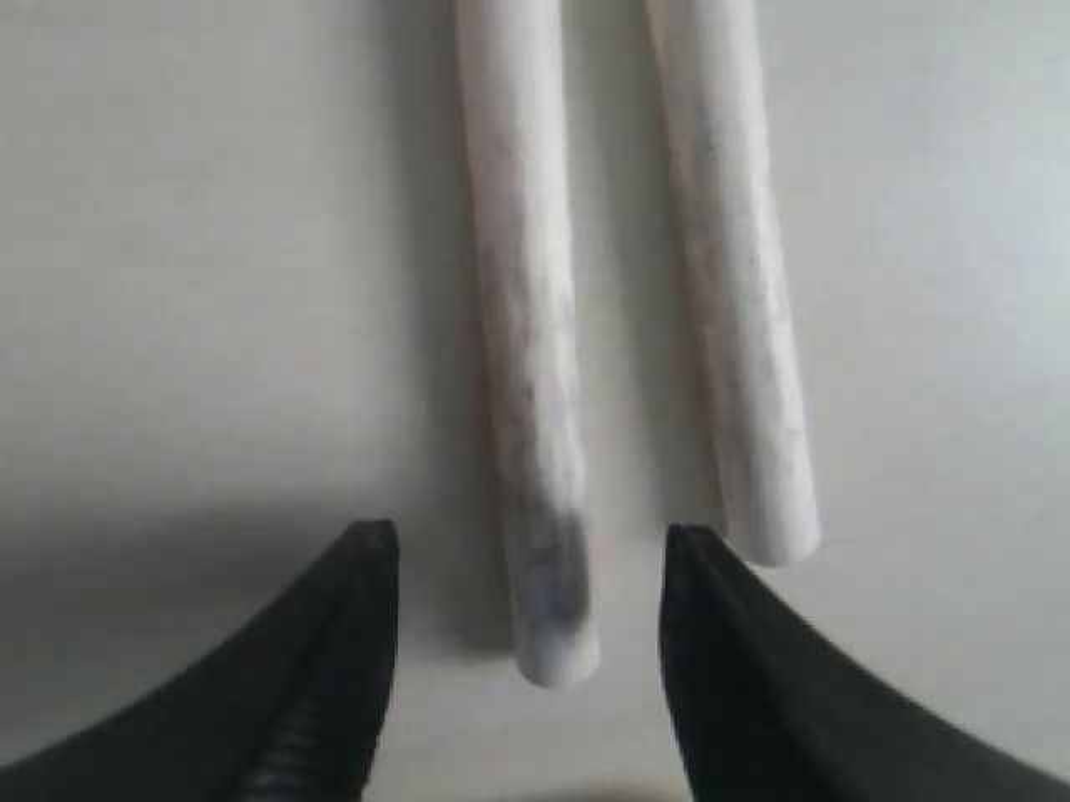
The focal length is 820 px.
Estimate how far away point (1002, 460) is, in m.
0.153
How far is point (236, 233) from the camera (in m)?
0.115
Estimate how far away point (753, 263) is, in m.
0.130
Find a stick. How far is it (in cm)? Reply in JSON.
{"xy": [507, 37], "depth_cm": 11.5}
